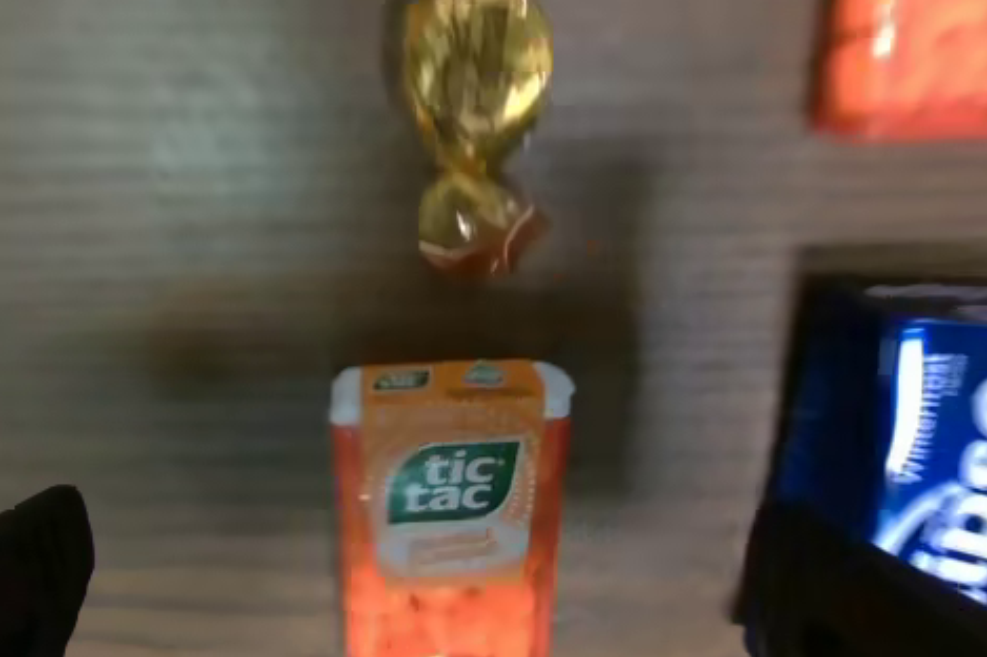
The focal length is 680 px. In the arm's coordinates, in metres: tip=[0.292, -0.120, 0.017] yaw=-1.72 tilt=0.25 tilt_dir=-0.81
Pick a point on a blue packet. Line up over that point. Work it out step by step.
Blue packet: pixel (935, 436)
Going straight down, the gripper lands at: (397, 483)
Error right in the picture ≈ 0.079 m
Error up in the picture ≈ 0.011 m
Picture right, in the arm's axes = (cos(yaw), sin(yaw)) = (cos(-1.72), sin(-1.72)) = (-0.149, -0.989)
Picture up, in the arm's axes = (-sin(yaw), cos(yaw)) = (0.989, -0.149)
Move = error right * picture right + error up * picture up = 0.079 * (-0.149, -0.989) + 0.011 * (0.989, -0.149) = (-0.001, -0.080) m
Target = tip + move = (0.292, -0.120) + (-0.001, -0.080) = (0.291, -0.200) m
Length of the move = sqrt((-0.001)^2 + (-0.080)^2) = 0.080 m
Already lined up (within 0.02 m)? 0.080 >= 0.02, so no
